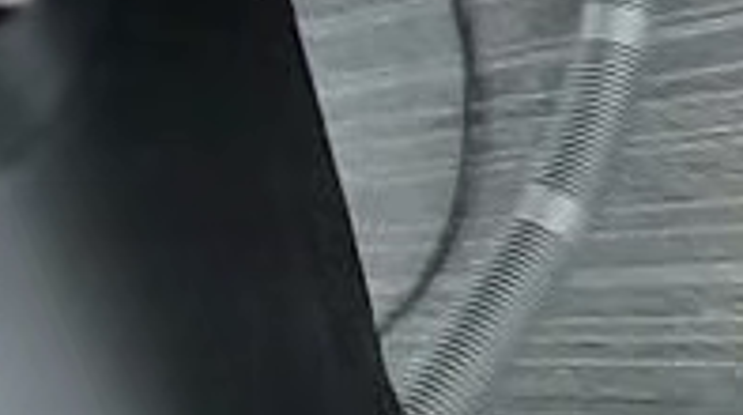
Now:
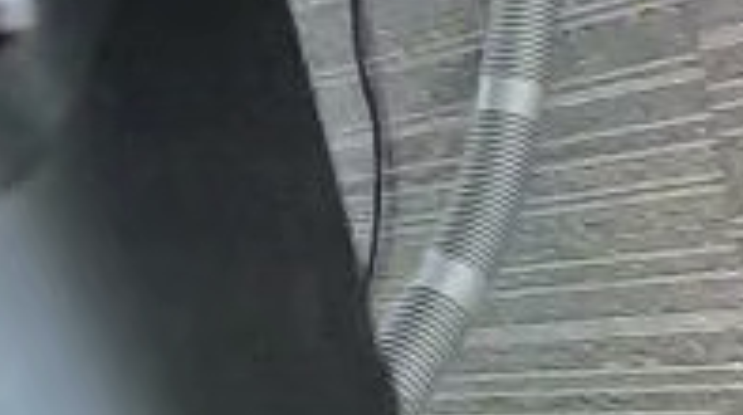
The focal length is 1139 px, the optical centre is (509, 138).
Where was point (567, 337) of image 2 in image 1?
[664, 281]
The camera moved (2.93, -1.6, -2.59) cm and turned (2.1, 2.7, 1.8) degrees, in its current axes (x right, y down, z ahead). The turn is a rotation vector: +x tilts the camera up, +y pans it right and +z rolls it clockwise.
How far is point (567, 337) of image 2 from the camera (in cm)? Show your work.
Same point in image 1: (664, 281)
Lens distortion: small
Without the rotation = (664, 281) rotated by (-2.1, -2.7, -1.8) degrees = (615, 319)
Parallax in x = 615 - 567 = 48 px
Pixels from centre = 615 - 509 = 106 px
Depth = (focal length × move right - pixels from centre × move ahead) / parallax = (1139 × 2.93 - 106 × (-2.59)) / 48 = (3337.27 - (-274.54)) / 48 = 3611.81 / 48 = 75.2 cm
